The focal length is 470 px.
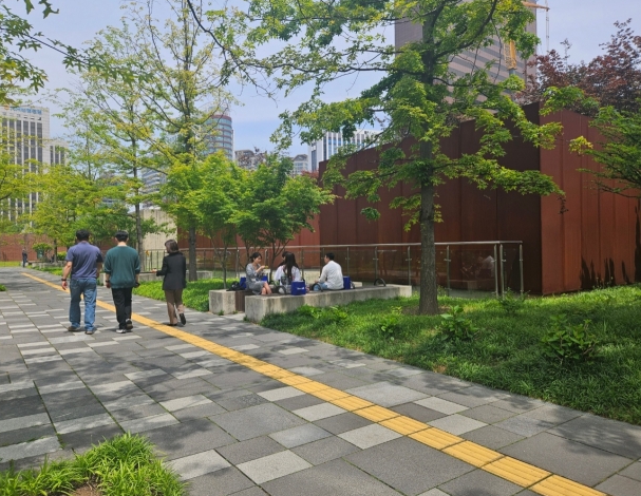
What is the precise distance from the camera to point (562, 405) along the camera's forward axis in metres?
4.55

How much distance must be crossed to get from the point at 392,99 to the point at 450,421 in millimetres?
5687

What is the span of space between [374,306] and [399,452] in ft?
22.6

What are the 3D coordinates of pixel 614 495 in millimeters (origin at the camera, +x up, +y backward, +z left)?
(-1521, -2877, -1804)

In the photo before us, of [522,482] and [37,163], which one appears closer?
[522,482]

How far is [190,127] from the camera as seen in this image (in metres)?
18.1

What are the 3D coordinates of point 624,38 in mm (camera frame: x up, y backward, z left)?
(10001, -22566, -14518)

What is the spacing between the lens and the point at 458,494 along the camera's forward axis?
115 inches

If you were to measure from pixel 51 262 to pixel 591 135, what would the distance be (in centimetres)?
4489

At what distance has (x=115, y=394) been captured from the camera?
511 cm

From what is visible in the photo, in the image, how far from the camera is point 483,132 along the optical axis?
13201 millimetres

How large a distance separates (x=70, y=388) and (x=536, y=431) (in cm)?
484

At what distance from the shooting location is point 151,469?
3.01 m

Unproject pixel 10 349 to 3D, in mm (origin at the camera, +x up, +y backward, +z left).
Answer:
(-1623, -7555, 4941)

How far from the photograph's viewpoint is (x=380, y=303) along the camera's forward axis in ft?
35.6

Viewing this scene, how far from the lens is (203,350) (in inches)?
286

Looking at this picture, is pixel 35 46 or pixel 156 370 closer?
pixel 35 46

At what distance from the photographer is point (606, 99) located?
73.0 ft

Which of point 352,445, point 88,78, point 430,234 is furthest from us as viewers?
point 88,78

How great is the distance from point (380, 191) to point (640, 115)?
8.36 m

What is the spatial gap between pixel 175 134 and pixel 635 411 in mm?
18631

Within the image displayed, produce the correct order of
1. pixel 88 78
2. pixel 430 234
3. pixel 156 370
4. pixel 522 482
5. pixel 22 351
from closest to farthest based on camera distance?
pixel 522 482
pixel 156 370
pixel 22 351
pixel 430 234
pixel 88 78

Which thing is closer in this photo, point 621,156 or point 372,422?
point 372,422
